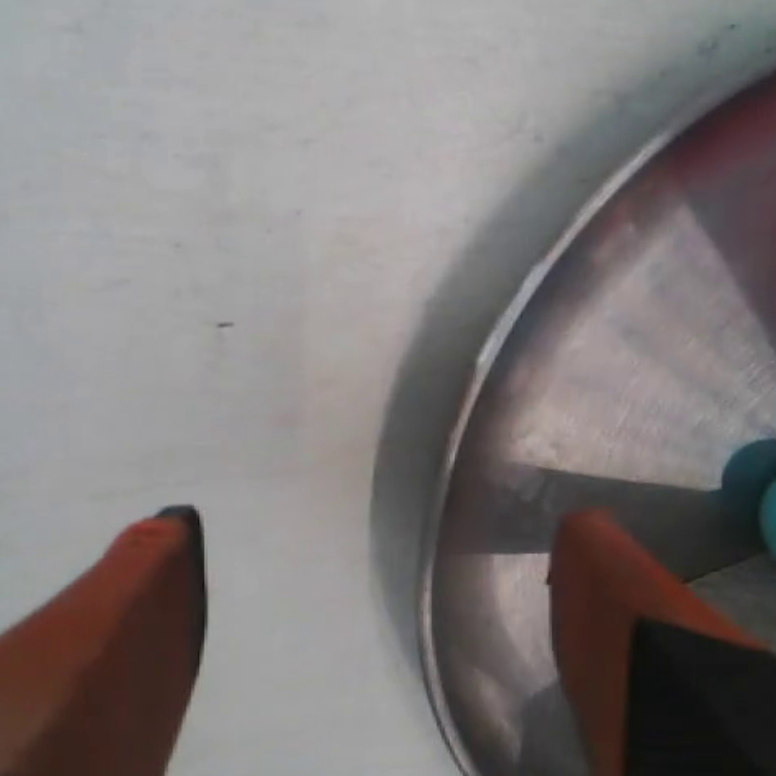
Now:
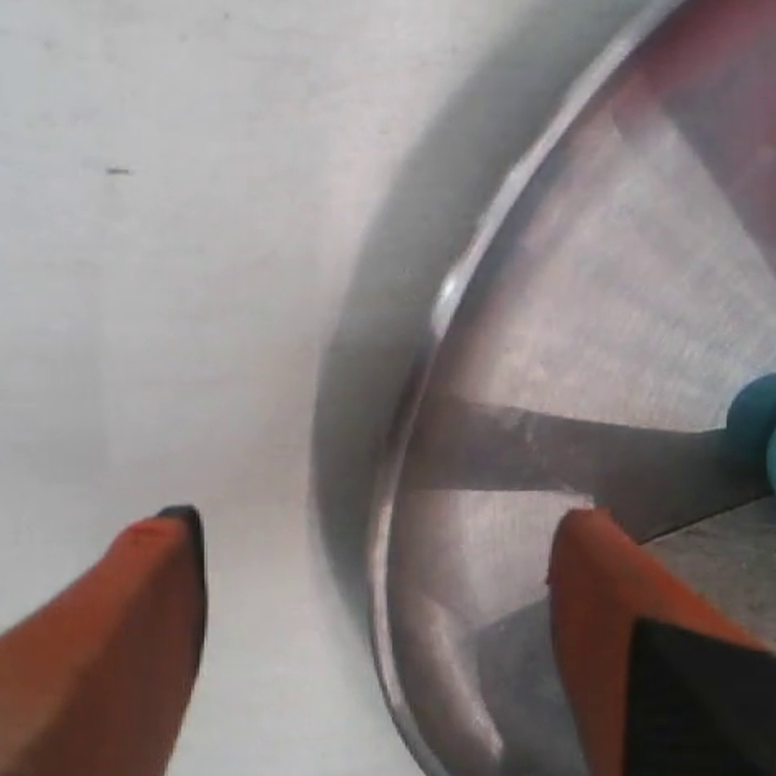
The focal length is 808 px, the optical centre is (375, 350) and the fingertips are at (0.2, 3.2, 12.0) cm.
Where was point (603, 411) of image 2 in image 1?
[616, 469]
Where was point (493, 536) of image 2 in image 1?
[524, 598]
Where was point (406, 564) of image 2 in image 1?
[452, 630]
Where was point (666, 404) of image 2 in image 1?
[671, 463]
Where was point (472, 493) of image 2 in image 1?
[503, 556]
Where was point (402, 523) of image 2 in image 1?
[444, 584]
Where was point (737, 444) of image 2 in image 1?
[733, 503]
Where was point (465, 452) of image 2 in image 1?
[496, 515]
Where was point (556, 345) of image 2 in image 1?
[574, 410]
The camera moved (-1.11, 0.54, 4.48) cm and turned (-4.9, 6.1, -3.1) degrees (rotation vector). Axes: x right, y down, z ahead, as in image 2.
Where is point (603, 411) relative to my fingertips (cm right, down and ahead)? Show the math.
In image 1: (616, 469)
Lens distortion: small
With the camera's turn undone = (616, 469) rotated by (4.9, -6.1, 3.1) degrees = (518, 407)
Disparity in x = 518 - 603 = -85 px
Pixels from centre = 518 - 375 = 143 px
Depth = (focal length * move right - pixels from centre * move ahead) / disparity = (808 * (-1.11) - 143 * 4.48) / (-85) = (-896.88 - 640.64) / (-85) = -1537.52 / (-85) = 18.1 cm
Right of the camera = (x - centre x) * depth / focal length = (603 - 375) * 18.1 / 808 = 5.1 cm
Down from the camera = (y - centre y) * depth / focal length = (411 - 350) * 18.1 / 808 = 1.4 cm
From the fingertips = (right, down, depth) - fingertips = (5.1, 1.4, 18.1) - (0.2, 3.2, 12.0) = (4.9, -1.8, 6.1) cm
Between the fingers? no
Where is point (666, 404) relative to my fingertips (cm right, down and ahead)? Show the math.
In image 1: (671, 463)
Lens distortion: small
With the camera's turn undone = (671, 463) rotated by (4.9, -6.1, 3.1) degrees = (570, 404)
Disparity in x = 570 - 666 = -96 px
Pixels from centre = 570 - 375 = 195 px
Depth = (focal length * move right - pixels from centre * move ahead) / disparity = (808 * (-1.11) - 195 * 4.48) / (-96) = (-896.88 - 873.6) / (-96) = -1770.48 / (-96) = 18.4 cm
Right of the camera = (x - centre x) * depth / focal length = (666 - 375) * 18.4 / 808 = 6.6 cm
Down from the camera = (y - centre y) * depth / focal length = (404 - 350) * 18.4 / 808 = 1.2 cm
From the fingertips = (right, down, depth) - fingertips = (6.6, 1.2, 18.4) - (0.2, 3.2, 12.0) = (6.4, -2.0, 6.4) cm
Between the fingers? no
